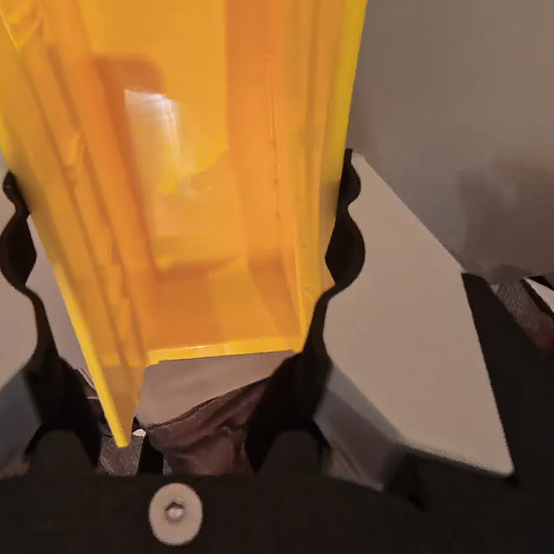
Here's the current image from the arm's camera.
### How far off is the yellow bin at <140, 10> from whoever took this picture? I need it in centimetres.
18cm

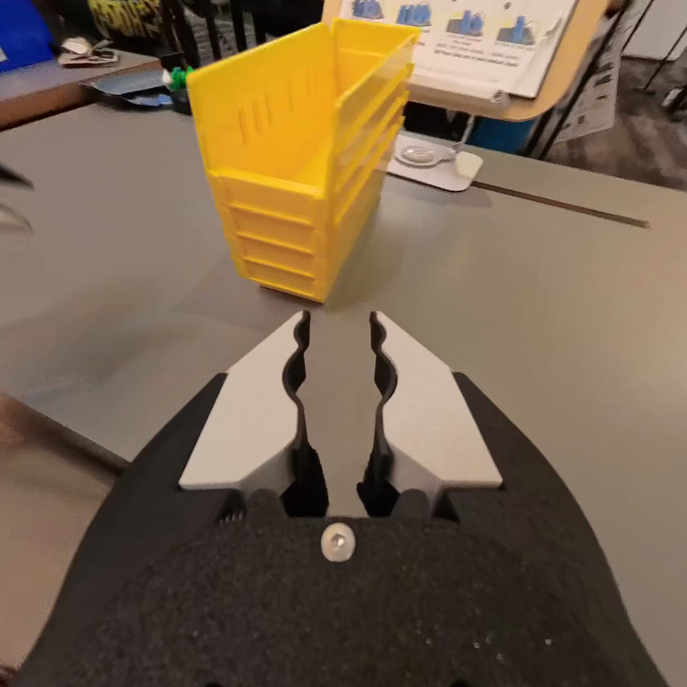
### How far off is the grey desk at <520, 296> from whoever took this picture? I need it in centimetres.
34cm

